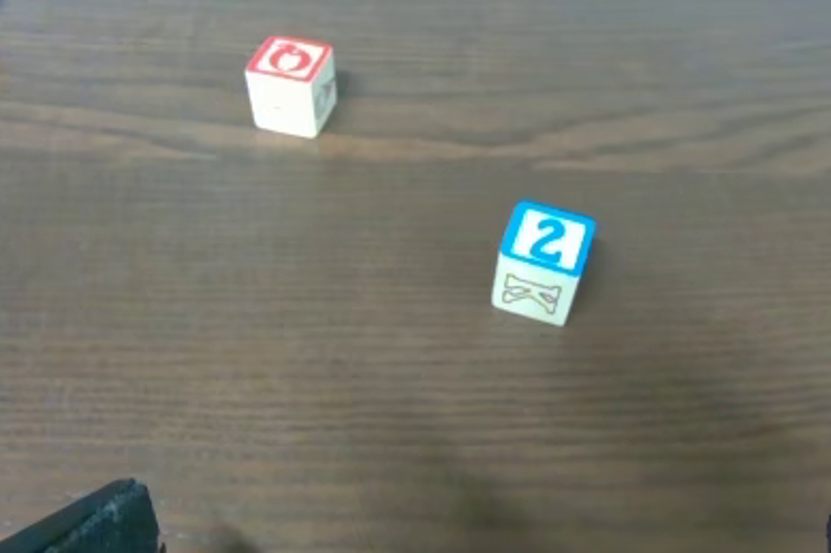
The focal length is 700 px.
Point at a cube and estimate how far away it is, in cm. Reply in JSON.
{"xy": [547, 238], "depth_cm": 24.6}
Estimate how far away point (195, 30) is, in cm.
35.7
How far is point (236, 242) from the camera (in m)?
0.27
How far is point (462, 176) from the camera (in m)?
0.31
